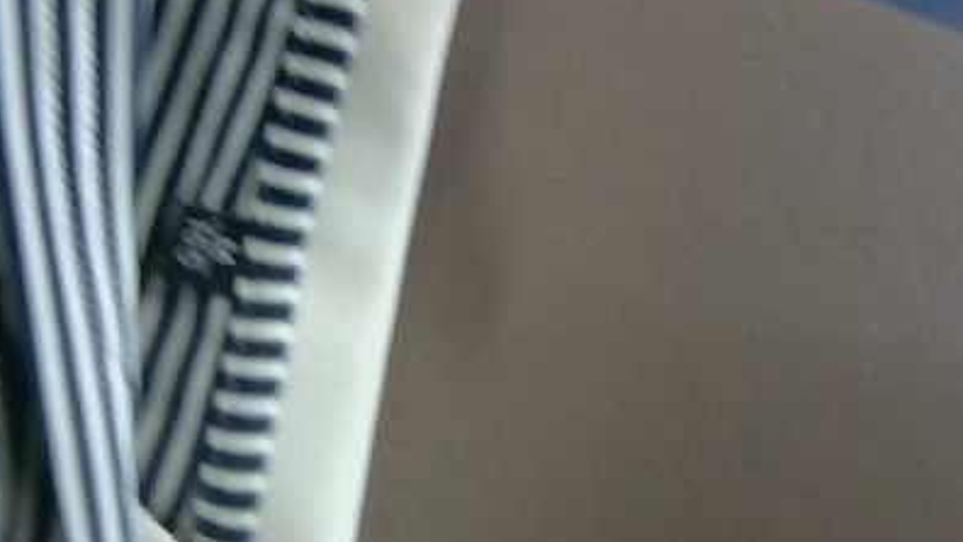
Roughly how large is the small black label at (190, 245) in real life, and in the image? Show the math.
Actual span ≈ 1.5 cm
Endpoints: (156, 233), (239, 263)
Span in the image = √((239 − 156)² + (263 − 233)²) = 88 px
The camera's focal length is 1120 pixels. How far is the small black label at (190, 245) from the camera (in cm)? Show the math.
Distance from the camera = focal length × actual span / span in the image = 1120 × 1.5 / 88 = 19.1 cm
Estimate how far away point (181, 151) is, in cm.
19.6
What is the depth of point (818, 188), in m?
0.25
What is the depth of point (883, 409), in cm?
26.3
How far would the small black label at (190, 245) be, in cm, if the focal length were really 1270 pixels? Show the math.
Distance from the camera = focal length × actual span / span in the image = 1270 × 1.5 / 88 = 21.6 cm
